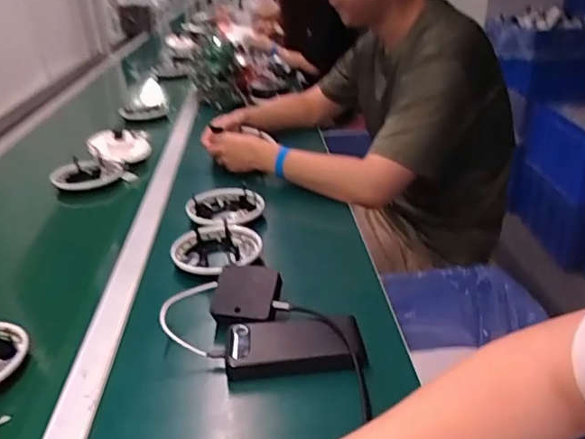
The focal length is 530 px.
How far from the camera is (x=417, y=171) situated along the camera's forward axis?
3.246 ft

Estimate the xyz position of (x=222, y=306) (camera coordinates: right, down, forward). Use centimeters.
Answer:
(-8.5, 10.7, 66.2)

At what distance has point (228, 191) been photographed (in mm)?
996

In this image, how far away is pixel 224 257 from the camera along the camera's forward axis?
0.823m

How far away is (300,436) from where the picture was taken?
0.533 metres

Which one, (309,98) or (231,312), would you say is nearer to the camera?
(231,312)

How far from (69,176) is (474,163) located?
824 mm

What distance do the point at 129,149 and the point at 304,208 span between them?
451 mm

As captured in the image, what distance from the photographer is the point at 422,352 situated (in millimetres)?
1116

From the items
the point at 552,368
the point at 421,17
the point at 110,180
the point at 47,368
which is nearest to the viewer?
the point at 552,368

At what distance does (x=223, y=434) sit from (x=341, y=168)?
56.5 cm

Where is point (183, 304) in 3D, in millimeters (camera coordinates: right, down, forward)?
(-140, 111, 703)

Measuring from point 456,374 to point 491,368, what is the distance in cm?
2.7

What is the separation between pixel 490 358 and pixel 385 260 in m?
0.766

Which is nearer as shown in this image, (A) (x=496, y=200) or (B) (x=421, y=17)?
(B) (x=421, y=17)

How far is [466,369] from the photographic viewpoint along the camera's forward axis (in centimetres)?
39.7

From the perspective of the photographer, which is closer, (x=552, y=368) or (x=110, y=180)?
(x=552, y=368)

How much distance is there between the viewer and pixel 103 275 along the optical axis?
1.716 metres

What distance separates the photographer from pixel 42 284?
165.4 cm

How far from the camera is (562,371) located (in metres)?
0.382

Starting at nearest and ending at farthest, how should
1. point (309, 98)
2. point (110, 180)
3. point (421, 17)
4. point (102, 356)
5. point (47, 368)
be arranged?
point (102, 356) < point (421, 17) < point (110, 180) < point (309, 98) < point (47, 368)

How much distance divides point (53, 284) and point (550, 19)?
233.9 cm

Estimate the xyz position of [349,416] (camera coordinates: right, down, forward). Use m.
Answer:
(0.060, 0.204, 0.544)
